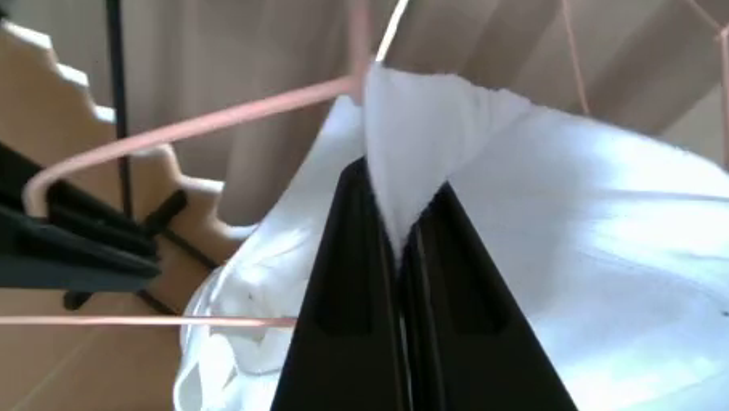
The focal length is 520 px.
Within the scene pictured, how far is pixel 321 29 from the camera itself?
0.883 meters

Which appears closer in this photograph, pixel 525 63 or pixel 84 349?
pixel 525 63

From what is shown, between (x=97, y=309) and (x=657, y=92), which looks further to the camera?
(x=97, y=309)

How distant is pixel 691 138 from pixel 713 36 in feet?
0.434

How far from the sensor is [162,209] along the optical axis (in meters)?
1.372

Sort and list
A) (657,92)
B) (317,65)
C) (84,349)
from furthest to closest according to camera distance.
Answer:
1. (84,349)
2. (317,65)
3. (657,92)

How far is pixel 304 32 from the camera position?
2.945 ft

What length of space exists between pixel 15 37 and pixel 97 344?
41.51 inches

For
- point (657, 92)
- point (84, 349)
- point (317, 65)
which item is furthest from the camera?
point (84, 349)

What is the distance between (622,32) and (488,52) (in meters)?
0.176

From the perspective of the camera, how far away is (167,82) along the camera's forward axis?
1194 mm

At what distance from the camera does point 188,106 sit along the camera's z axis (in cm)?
120.9

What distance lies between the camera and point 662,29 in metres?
0.612

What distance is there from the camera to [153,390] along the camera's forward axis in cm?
116.3

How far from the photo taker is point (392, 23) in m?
0.772

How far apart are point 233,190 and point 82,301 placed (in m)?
0.433

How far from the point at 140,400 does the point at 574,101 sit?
1.064 meters

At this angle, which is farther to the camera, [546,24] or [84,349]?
[84,349]

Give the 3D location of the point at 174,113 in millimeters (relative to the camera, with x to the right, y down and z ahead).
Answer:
(-469, -228, 1262)

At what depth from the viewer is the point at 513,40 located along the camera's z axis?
0.714 m

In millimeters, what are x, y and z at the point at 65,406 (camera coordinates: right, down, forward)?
(-641, 432, 1094)

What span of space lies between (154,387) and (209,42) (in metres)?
0.771

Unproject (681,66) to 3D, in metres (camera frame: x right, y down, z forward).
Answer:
(0.377, -0.165, 0.619)
